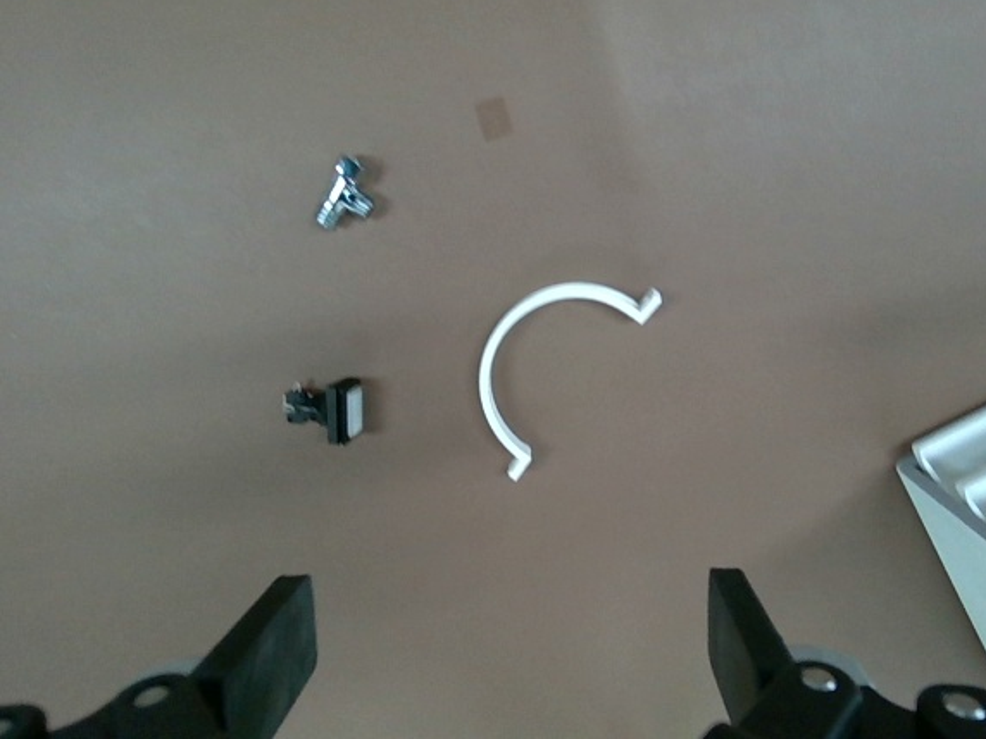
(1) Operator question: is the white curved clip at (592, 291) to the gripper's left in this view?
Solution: No.
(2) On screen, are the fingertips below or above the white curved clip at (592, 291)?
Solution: In the shot, the fingertips are below the white curved clip at (592, 291).
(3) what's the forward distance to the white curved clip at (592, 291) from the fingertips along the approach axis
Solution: I'd say 390 mm.
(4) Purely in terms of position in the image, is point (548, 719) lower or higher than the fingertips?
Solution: In the image, point (548, 719) appears lower than the fingertips.
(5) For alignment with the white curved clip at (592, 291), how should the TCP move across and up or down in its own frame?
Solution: Go 38 mm right and 62 mm up.
